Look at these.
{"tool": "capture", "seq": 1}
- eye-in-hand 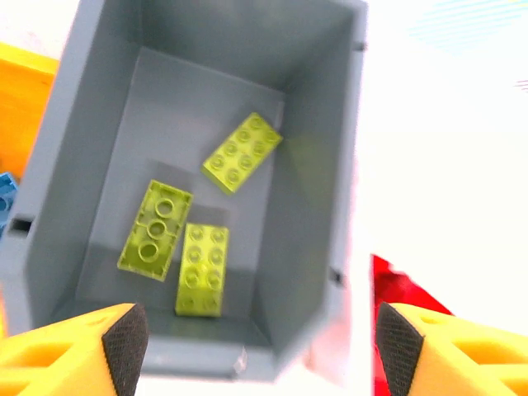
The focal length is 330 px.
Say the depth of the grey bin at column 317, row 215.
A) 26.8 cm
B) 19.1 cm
B
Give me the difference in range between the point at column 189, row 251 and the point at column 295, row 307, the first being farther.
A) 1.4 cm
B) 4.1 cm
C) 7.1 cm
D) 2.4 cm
B
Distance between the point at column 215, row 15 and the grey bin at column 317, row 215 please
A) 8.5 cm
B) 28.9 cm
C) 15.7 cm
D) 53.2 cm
C
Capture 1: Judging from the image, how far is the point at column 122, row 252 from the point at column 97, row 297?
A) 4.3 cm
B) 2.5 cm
A
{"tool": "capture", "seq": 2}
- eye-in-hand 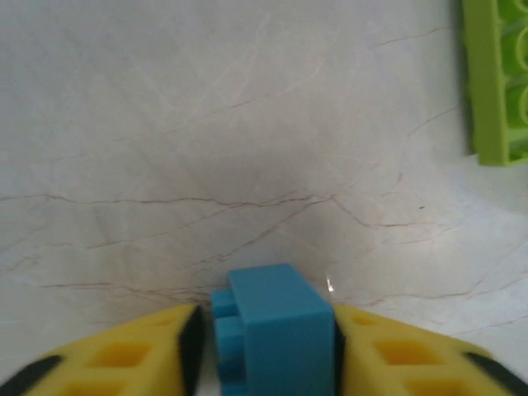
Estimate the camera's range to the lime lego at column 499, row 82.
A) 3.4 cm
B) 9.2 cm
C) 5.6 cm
B
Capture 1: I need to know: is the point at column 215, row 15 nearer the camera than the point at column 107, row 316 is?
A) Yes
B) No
B
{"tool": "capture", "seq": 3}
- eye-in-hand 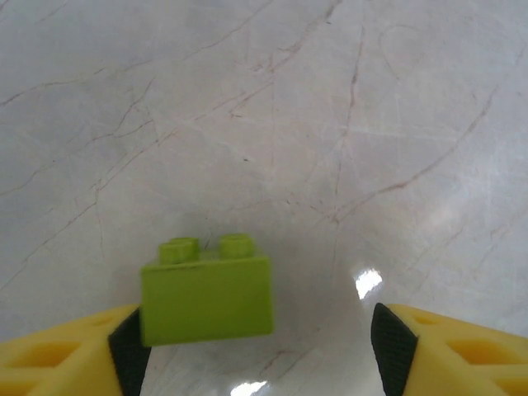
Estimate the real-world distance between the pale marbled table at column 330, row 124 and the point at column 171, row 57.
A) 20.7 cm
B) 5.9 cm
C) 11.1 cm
B
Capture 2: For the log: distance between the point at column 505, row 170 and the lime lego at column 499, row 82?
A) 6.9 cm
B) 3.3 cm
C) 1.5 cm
B
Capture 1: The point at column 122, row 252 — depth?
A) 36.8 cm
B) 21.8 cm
B
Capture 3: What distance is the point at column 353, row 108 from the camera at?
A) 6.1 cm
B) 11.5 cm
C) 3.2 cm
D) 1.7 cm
B
